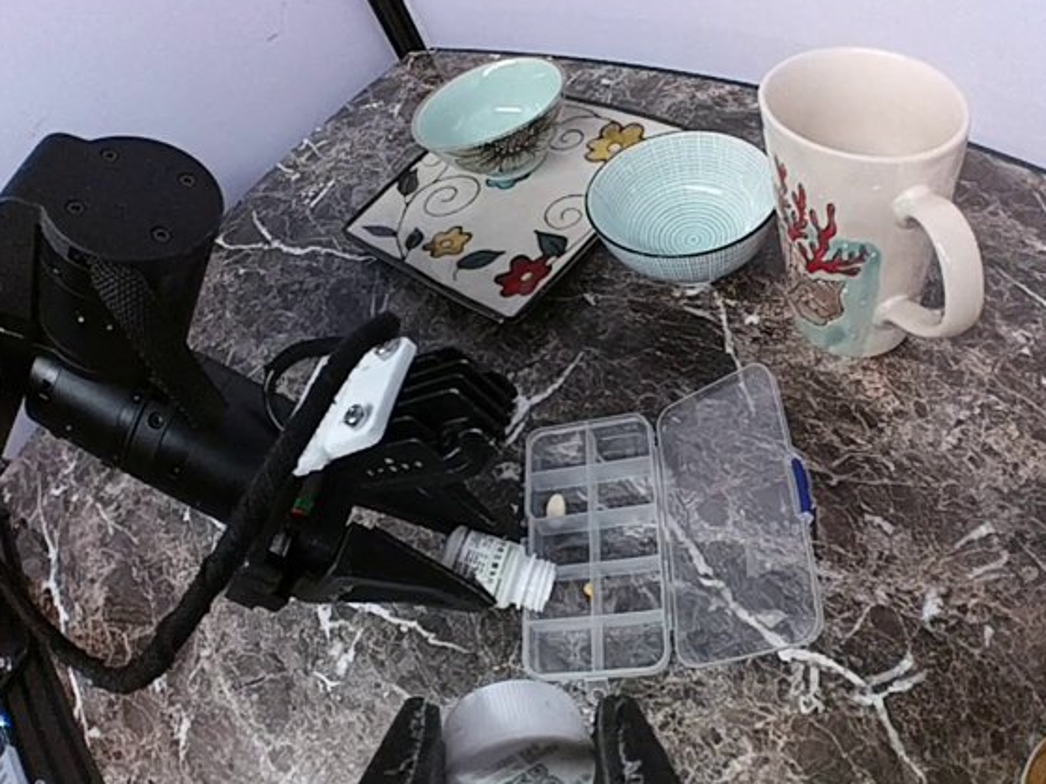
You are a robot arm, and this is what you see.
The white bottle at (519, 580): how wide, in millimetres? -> approximately 22 millimetres
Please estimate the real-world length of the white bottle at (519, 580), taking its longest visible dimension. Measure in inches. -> approximately 1.9 inches
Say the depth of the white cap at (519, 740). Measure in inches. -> approximately 3.3 inches
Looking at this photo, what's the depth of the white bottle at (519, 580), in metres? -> approximately 0.260 metres
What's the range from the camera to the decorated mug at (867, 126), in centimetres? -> approximately 25.9 centimetres
